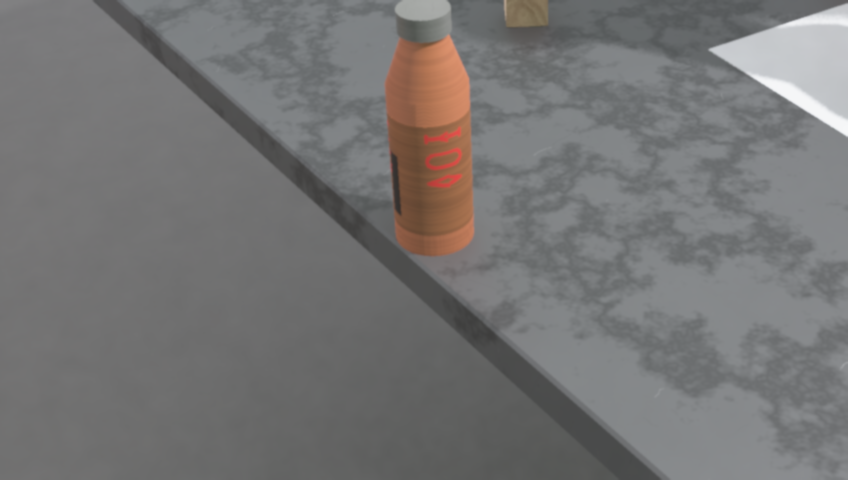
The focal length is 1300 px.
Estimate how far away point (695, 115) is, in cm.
88.1
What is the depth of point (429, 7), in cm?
69.8
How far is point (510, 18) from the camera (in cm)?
99.2
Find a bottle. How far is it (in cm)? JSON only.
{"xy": [429, 132], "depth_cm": 71.7}
